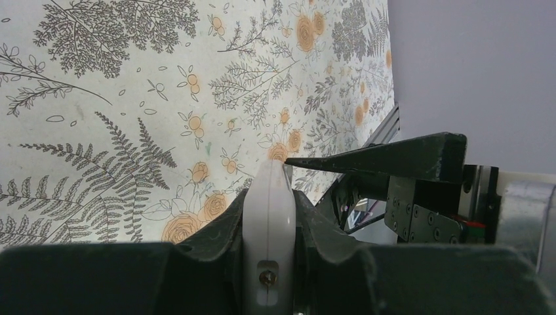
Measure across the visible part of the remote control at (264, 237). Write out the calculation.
True span ≈ 1.7 cm
Edge pixels: (242, 237), (295, 237)
Span in pixels = 295 − 242 = 53 px
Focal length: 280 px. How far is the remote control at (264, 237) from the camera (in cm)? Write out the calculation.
Distance from the camera = focal length × true span / span in pixels = 280 × 1.7 / 53 = 9.0 cm
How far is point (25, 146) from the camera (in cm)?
15.7
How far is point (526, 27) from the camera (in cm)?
53.9
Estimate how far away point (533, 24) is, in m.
0.532
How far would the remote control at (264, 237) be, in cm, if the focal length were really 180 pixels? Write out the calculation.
Distance from the camera = focal length × true span / span in pixels = 180 × 1.7 / 53 = 5.8 cm
